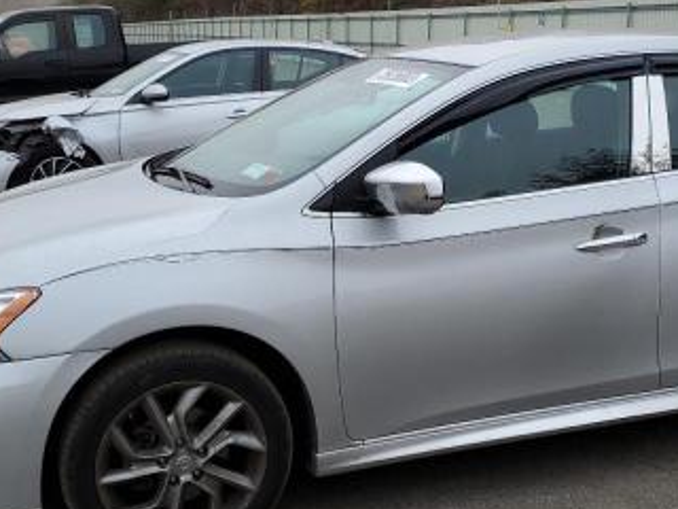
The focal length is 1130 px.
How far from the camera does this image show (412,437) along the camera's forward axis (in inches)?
144

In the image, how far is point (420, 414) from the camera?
3.65 meters

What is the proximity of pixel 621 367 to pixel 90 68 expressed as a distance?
11868mm

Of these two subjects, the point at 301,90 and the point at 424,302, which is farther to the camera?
the point at 301,90

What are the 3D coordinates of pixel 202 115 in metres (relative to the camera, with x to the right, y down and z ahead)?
(-1.11, -1.14, 9.39)

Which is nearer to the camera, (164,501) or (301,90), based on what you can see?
(164,501)

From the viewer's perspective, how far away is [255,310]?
11.1 feet

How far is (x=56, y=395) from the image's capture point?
3.26m

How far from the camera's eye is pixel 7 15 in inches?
578

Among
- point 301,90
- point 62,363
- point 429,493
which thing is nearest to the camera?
point 62,363

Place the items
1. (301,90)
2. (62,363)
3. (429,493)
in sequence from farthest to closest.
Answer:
(301,90) > (429,493) > (62,363)

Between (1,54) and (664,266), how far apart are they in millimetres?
12409

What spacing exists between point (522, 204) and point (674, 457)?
1220mm

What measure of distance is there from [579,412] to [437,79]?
49.7 inches

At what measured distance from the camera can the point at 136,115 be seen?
9.23 meters

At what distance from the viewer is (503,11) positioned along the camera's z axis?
89.3 feet

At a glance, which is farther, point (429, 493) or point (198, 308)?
point (429, 493)

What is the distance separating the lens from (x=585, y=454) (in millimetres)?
4218

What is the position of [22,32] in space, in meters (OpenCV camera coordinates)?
(-3.97, -2.79, 14.63)

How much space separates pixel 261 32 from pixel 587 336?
4750 centimetres

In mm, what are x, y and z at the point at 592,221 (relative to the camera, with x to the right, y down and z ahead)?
(860, -112, 3774)

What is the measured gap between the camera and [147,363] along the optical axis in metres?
3.31

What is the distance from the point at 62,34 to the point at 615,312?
1202 centimetres
